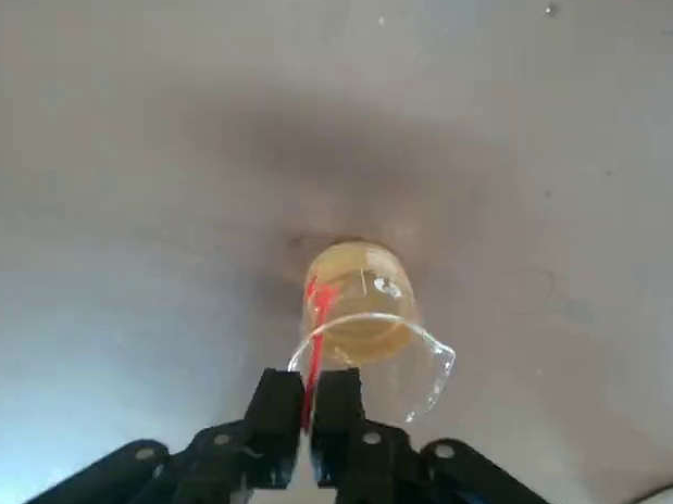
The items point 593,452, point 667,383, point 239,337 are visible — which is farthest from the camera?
point 593,452

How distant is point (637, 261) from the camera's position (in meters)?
0.283

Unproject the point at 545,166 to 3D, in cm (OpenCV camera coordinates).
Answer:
(12.7, -5.2, 25.5)

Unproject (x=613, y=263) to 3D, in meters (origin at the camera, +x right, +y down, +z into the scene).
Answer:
(0.189, 0.008, 0.283)

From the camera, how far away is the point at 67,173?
256mm

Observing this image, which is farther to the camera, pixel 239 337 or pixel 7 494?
pixel 7 494

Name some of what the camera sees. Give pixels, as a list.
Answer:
- red strip (319, 315)

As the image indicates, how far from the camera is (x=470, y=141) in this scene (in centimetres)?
24.8

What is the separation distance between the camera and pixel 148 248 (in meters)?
0.278

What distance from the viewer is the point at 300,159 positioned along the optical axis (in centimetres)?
25.3

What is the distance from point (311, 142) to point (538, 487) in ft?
1.230

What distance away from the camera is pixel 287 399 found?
0.115 m

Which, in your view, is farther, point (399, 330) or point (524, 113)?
point (399, 330)

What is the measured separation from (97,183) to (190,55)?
98mm

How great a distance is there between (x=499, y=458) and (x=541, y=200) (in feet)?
0.791

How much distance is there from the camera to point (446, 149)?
25.0 centimetres

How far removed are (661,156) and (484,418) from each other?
230 mm

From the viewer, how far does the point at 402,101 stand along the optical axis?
23.9 centimetres
